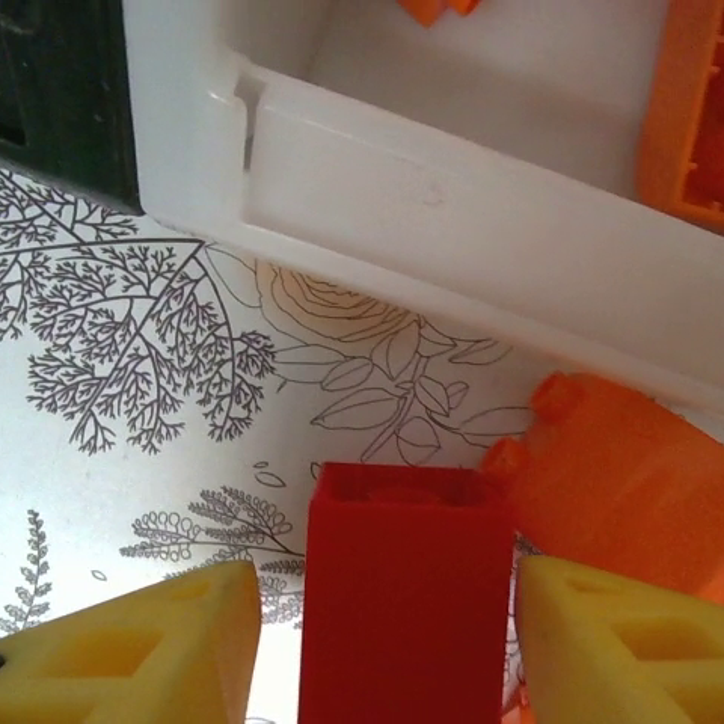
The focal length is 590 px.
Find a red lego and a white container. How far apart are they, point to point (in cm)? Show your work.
Red lego: pixel (409, 543), depth ≈ 8.1 cm
White container: pixel (439, 169), depth ≈ 7.5 cm
Gap across the image ≈ 5.0 cm
Depth gap = 8.1 − 7.5 = 0.6 cm
Distance = √(gap across the image² + depth gap²) = √(5.0² + 0.6²) = 5.0 cm
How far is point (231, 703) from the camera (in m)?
0.079
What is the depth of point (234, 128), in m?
0.072
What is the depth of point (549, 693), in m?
0.079
